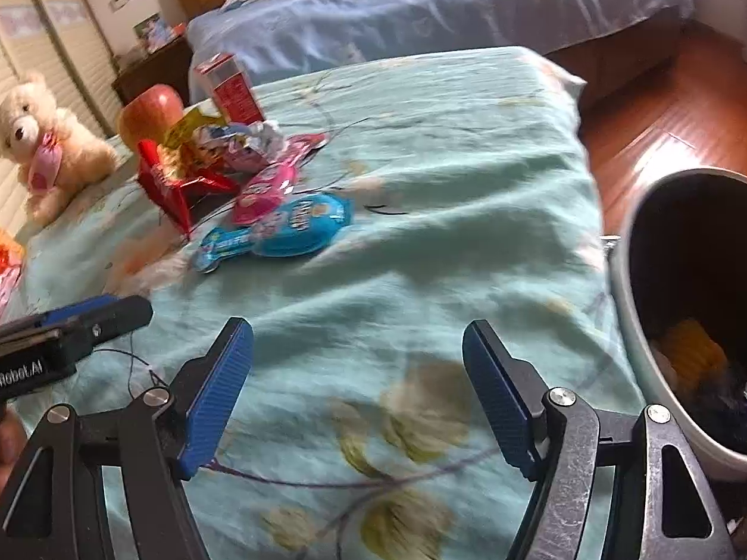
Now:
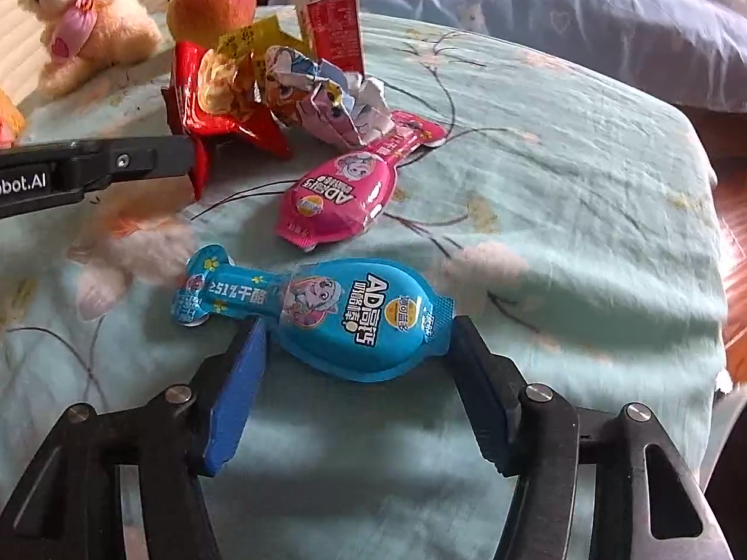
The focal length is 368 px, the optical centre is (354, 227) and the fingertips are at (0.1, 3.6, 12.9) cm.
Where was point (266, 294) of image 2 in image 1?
[248, 235]
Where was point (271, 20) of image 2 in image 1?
[195, 110]
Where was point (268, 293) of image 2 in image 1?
[249, 235]
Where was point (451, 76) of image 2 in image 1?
[328, 102]
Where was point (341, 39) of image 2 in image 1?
[244, 106]
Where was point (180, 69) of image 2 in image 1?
[147, 156]
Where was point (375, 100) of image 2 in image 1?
[272, 133]
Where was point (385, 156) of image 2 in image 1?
[288, 162]
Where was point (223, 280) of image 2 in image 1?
[223, 240]
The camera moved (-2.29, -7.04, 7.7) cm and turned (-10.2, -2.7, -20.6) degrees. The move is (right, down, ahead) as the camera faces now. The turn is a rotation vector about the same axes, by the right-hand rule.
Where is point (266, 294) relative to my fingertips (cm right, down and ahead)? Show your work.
Match in image 1: (248, 235)
Lens distortion: small
With the camera's turn undone = (248, 235) rotated by (10.2, 2.7, 20.6) degrees = (280, 135)
Shift in y = 135 - 294 = -159 px
Pixels from centre = 135 - 227 = -92 px
Depth = (focal length · move down - pixels from centre · move ahead) / shift = (368 · (-7.04) - (-92) · 7.7) / (-159) = (-2590.72 - (-708.4)) / (-159) = -1882.32 / (-159) = 11.8 cm
Right of the camera = (x - centre x) · depth / focal length = (266 - 354) · 11.8 / 368 = -2.8 cm
Down from the camera = (y - centre y) · depth / focal length = (294 - 227) · 11.8 / 368 = 2.1 cm
Offset = (right, down, depth) - fingertips = (-2.8, 2.1, 11.8) - (0.1, 3.6, 12.9) = (-2.9, -1.5, -1.1) cm
Between the fingers? maybe
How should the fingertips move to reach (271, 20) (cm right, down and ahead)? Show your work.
Match in image 1: (195, 110)
Lens distortion: noticeable, but triangulation still works here
With the camera's turn undone = (195, 110) rotated by (10.2, 2.7, 20.6) degrees = (268, -14)
Shift in y = -14 - 20 = -34 px
Pixels from centre = -14 - 227 = -241 px
Depth = (focal length · move down - pixels from centre · move ahead) / shift = (368 · (-7.04) - (-241) · 7.7) / (-34) = (-2590.72 - (-1855.7)) / (-34) = -735.02 / (-34) = 21.6 cm
Right of the camera ≈ -5.6 cm
Down from the camera ≈ -14.1 cm
Offset = (right, down, depth) - fingertips = (-5.6, -14.1, 21.6) - (0.1, 3.6, 12.9) = (-5.7, -17.7, 8.7) cm
Between the fingers? no
